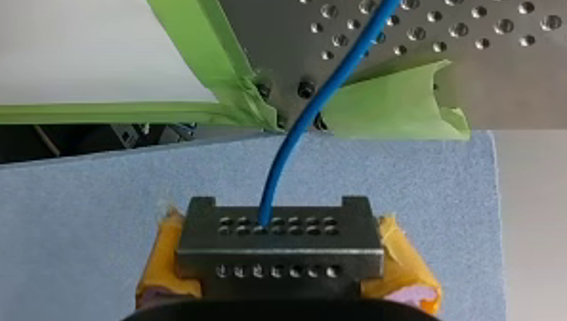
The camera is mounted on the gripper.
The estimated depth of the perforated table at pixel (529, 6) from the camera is 27 centimeters.
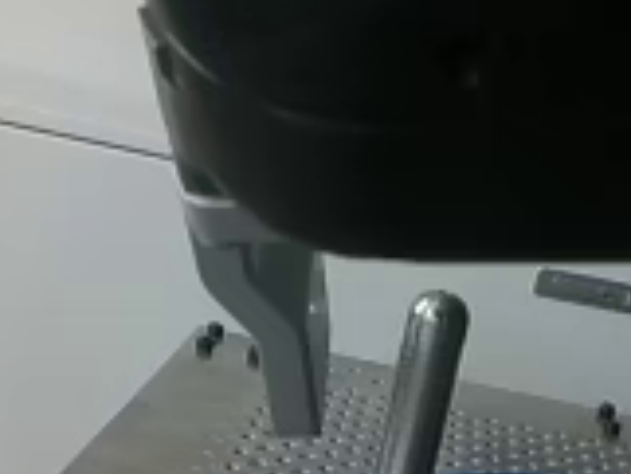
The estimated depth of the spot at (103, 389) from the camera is 124 centimeters.
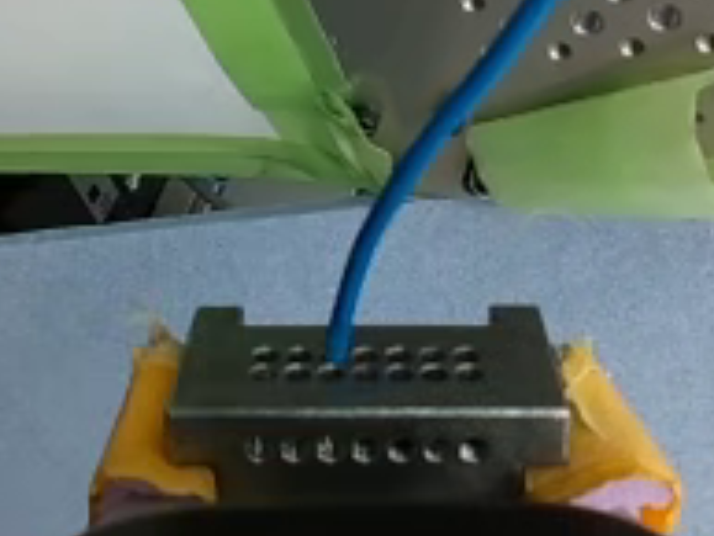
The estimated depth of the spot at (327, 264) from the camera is 42 centimeters.
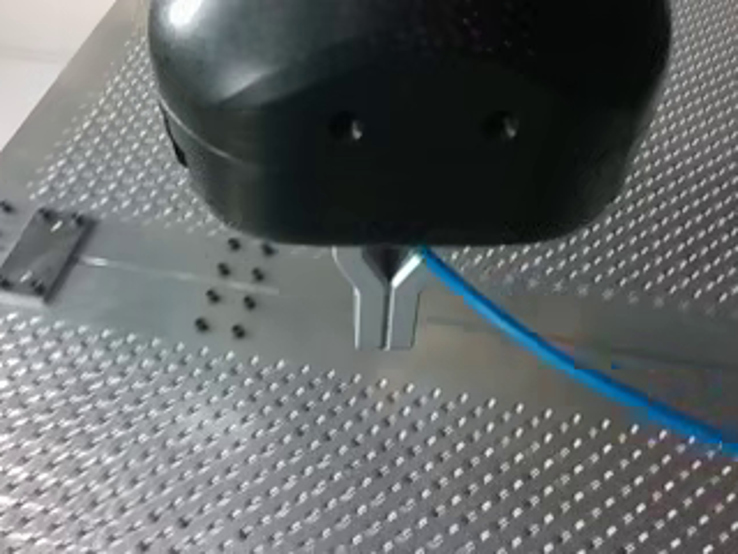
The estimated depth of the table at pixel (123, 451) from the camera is 48 centimeters.
